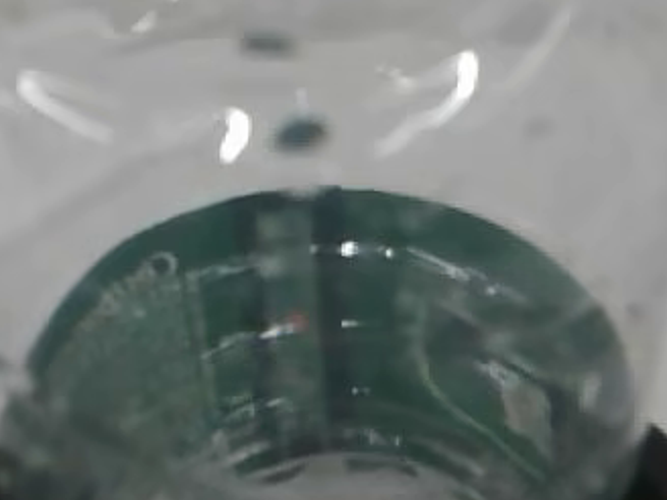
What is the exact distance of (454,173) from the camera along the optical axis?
0.284m

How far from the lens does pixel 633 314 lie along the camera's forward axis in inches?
8.88

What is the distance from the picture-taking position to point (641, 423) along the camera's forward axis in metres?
0.193

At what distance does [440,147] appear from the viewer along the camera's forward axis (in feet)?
0.969

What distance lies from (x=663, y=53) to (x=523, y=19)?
0.047 meters

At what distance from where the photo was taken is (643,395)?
20.2 cm

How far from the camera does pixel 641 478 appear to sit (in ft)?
0.317

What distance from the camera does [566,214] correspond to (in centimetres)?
26.2

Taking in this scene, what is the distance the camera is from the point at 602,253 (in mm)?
246

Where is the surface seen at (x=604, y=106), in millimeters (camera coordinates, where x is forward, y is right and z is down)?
(304, 82, -43)

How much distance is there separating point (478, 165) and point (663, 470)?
0.193 m

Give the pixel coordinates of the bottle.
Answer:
(310, 287)

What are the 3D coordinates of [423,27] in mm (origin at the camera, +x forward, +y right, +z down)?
(350, 32, -78)
